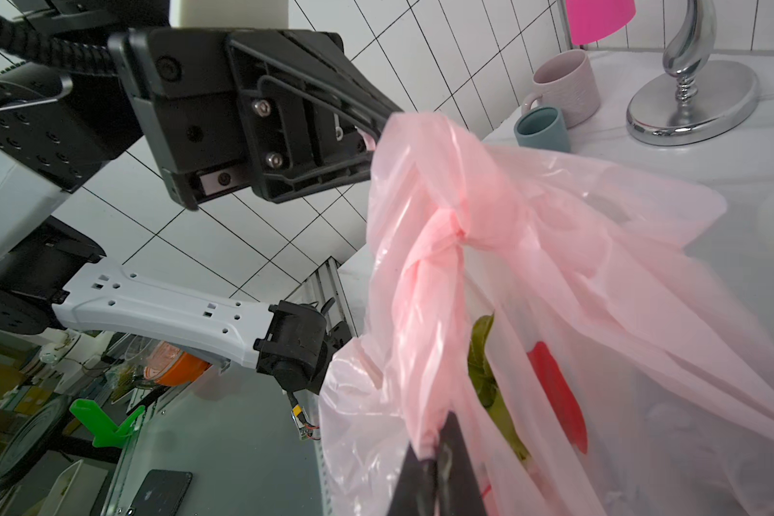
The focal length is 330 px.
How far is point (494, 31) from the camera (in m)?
0.668
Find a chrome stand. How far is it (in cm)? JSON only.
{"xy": [678, 111], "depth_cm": 44.6}
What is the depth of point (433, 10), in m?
0.598
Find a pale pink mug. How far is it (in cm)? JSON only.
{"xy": [562, 79], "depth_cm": 52.1}
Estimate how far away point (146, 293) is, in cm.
35.9
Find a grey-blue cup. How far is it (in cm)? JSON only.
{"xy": [540, 128], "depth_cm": 53.8}
